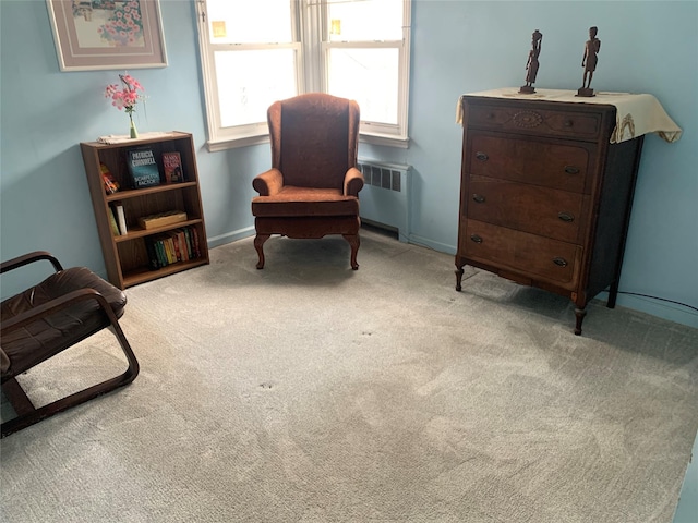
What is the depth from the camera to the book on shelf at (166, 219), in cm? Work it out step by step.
Edges: (139, 224), (187, 214)
Physical size across the line of sight ~ 32.5 cm
Size in pixels = sqrt((187 - 139)**2 + (224 - 214)**2) = 49 px
Focal length ~ 530 px
Depth = focal length * physical size / size in pixels = 530 * 32.5 / 49 = 351.5 cm
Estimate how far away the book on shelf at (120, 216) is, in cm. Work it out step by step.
Edges: (117, 202), (123, 235)
Physical size across the line of sight ~ 21.5 cm
Size in pixels = sqrt((123 - 117)**2 + (235 - 202)**2) = 34 px
Depth = focal length * physical size / size in pixels = 530 * 21.5 / 34 = 335.1 cm
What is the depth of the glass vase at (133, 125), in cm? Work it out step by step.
Edges: (132, 112), (133, 139)
Physical size across the line of sight ~ 16.7 cm
Size in pixels = sqrt((133 - 132)**2 + (139 - 112)**2) = 27 px
Depth = focal length * physical size / size in pixels = 530 * 16.7 / 27 = 327.8 cm
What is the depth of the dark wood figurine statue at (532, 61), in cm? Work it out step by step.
Edges: (537, 29), (526, 94)
Physical size across the line of sight ~ 34.1 cm
Size in pixels = sqrt((537 - 526)**2 + (94 - 29)**2) = 66 px
Depth = focal length * physical size / size in pixels = 530 * 34.1 / 66 = 273.8 cm
